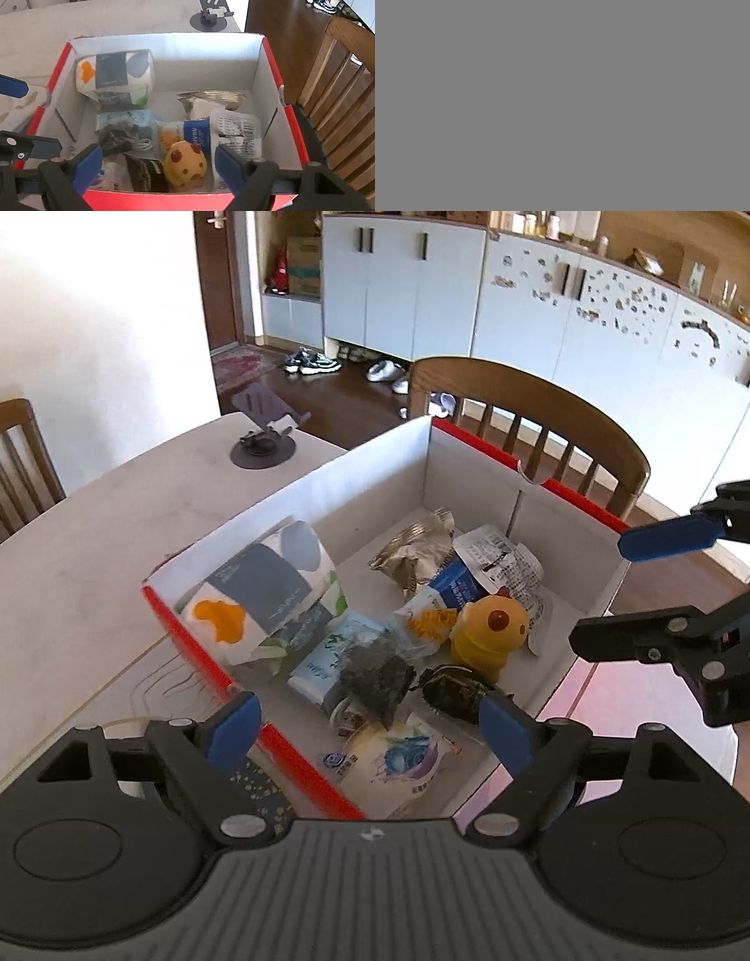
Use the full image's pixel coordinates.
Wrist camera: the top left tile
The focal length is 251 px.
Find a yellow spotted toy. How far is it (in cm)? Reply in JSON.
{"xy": [186, 164], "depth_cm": 24.1}
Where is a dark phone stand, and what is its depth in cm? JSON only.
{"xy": [211, 8], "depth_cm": 47.8}
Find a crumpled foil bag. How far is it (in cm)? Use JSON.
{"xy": [208, 101], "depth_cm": 32.6}
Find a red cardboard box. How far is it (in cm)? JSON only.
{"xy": [151, 200], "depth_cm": 19.4}
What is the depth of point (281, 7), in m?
2.01
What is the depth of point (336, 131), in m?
0.59
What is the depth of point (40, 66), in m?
0.48
